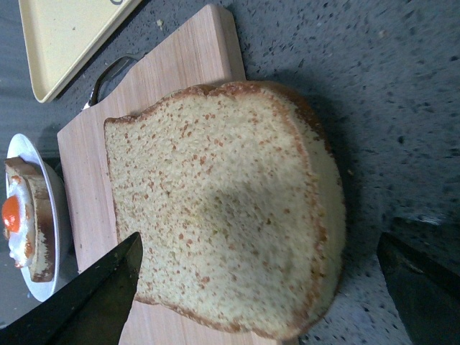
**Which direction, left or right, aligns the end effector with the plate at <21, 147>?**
Left

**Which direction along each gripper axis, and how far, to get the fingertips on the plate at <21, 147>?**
259 mm to the left, then 71 mm down, then 235 mm forward

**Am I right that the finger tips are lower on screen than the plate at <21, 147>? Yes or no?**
Yes

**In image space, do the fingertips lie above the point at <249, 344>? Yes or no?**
Yes

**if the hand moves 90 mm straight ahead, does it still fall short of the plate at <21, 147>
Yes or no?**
Yes

